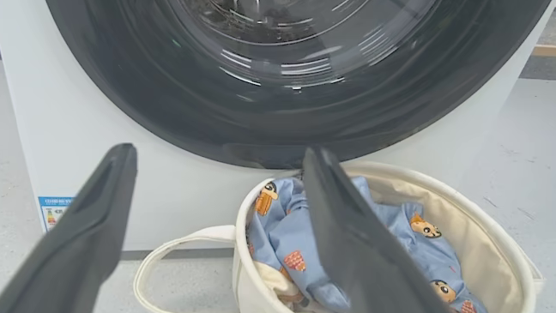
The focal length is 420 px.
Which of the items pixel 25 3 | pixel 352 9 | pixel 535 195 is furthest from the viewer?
pixel 535 195

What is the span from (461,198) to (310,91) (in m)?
0.242

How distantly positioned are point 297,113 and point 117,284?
38.1 cm

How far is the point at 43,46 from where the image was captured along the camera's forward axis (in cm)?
40.7

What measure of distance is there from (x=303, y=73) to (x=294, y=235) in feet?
0.618

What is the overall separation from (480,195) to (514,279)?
481mm

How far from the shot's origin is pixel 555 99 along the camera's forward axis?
1354mm

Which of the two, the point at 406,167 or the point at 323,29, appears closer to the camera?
the point at 323,29

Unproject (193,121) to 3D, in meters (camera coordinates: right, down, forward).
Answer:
(-0.094, -0.038, 0.464)

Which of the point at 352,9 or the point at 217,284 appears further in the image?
the point at 217,284

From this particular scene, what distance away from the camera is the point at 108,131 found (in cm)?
48.9

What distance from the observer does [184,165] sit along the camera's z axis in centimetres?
54.6

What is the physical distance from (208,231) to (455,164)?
1.217 feet

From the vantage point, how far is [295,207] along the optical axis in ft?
1.637

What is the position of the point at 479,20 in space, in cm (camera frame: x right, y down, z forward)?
(20.6, -14.1, 44.5)

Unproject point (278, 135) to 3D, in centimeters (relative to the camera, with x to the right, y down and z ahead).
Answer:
(-0.1, -2.5, 49.6)

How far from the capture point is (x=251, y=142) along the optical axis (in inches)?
19.45

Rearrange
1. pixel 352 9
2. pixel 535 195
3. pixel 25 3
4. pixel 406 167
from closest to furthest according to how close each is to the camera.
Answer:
pixel 25 3, pixel 352 9, pixel 406 167, pixel 535 195

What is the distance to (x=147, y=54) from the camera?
1.366 ft

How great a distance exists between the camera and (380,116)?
0.500 meters

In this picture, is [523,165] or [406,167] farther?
[523,165]

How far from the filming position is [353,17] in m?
0.493

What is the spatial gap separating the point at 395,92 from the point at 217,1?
22.3cm
